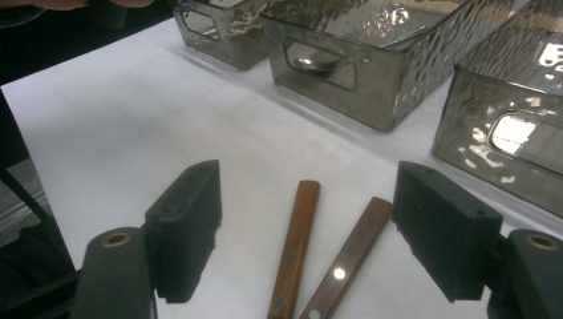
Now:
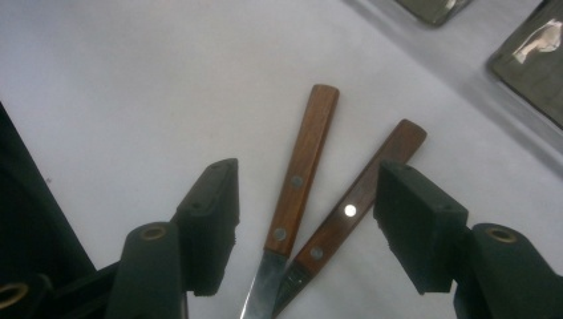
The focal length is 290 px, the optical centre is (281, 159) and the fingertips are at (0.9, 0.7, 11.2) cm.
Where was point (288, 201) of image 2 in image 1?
[286, 271]
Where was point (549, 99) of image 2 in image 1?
[485, 170]
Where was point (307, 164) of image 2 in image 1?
[299, 240]
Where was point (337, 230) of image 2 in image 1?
[330, 292]
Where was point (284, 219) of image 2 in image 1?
[283, 287]
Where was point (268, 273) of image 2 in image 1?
out of view
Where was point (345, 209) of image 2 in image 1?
[335, 273]
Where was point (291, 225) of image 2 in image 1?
[290, 292]
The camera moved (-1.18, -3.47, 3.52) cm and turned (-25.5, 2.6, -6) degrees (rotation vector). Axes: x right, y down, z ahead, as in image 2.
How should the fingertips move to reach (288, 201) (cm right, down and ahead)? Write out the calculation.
Match in image 1: (286, 271)
Lens distortion: small
Corrected for the turn = (286, 271) rotated by (25.5, -2.6, 6) degrees = (268, 136)
Parallax in y = 136 − 201 = -65 px
Pixels from centre = 136 − 159 = -23 px
Depth = (focal length × move down − pixels from centre × move ahead) ÷ parallax = (290 × (-3.47) − (-23) × 3.52) ÷ (-65) = (-1006.3 − (-80.96)) ÷ (-65) = -925.34 ÷ (-65) = 14.2 cm
Right of the camera = (x − centre x) × depth ÷ focal length = (288 − 281) × 14.2 ÷ 290 = 0.3 cm
Down from the camera = (y − centre y) × depth ÷ focal length = (201 − 159) × 14.2 ÷ 290 = 2.1 cm
Offset = (right, down, depth) − fingertips = (0.3, 2.1, 14.2) − (0.9, 0.7, 11.2) = (-0.6, 1.4, 3.0) cm
Between the fingers? no
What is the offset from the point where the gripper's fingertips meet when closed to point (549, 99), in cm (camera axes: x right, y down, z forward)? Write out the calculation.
Match in image 1: (485, 170)
Lens distortion: small
Corrected for the turn = (485, 170) rotated by (25.5, -2.6, 6) degrees = (484, 59)
Parallax in x = 484 − 549 = -65 px
Pixels from centre = 484 − 281 = 203 px
Depth = (focal length × move right − pixels from centre × move ahead) ÷ parallax = (290 × (-1.18) − 203 × 3.52) ÷ (-65) = (-342.2 − 714.56) ÷ (-65) = -1056.76 ÷ (-65) = 16.3 cm
Right of the camera = (x − centre x) × depth ÷ focal length = (549 − 281) × 16.3 ÷ 290 = 15.1 cm
Down from the camera = (y − centre y) × depth ÷ focal length = (99 − 159) × 16.3 ÷ 290 = -3.4 cm
Offset = (right, down, depth) − fingertips = (15.1, -3.4, 16.3) − (0.9, 0.7, 11.2) = (14.2, -4.1, 5.1) cm
Between the fingers? no
